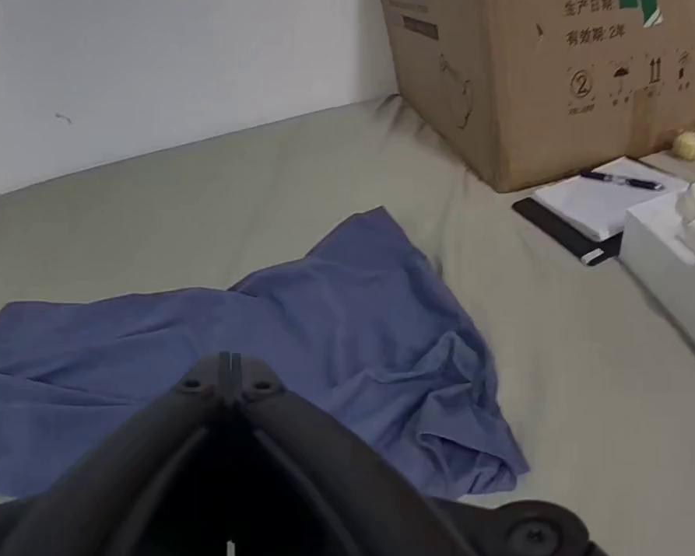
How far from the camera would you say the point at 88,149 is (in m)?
1.052

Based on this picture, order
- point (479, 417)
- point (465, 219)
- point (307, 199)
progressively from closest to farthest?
point (479, 417) → point (465, 219) → point (307, 199)

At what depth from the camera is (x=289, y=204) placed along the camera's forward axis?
71.2cm

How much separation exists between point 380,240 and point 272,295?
14.9 cm

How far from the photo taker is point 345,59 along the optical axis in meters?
1.043

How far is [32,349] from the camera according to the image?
473 millimetres

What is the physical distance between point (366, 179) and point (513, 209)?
0.256m

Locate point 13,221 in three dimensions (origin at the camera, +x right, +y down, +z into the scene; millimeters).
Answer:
(-803, -104, 859)

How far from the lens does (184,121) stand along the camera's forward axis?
1.061 metres

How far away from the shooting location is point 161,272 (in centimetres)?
60.4

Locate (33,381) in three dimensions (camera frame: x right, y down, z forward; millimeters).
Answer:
(-353, 143, 427)

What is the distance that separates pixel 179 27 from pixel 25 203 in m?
0.640

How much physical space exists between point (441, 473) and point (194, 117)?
1.039 meters

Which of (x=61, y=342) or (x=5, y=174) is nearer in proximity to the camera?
(x=61, y=342)

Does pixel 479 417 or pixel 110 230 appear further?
pixel 110 230

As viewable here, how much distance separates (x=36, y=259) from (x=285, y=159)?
0.535m

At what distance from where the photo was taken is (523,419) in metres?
0.362

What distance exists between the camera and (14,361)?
45.5 cm

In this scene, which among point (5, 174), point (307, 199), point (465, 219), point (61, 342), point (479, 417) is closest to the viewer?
point (479, 417)

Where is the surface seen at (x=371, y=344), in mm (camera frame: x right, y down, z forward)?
(25, 65, 443)

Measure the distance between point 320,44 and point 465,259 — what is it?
0.758m

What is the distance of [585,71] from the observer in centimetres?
54.6

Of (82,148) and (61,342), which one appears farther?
(82,148)
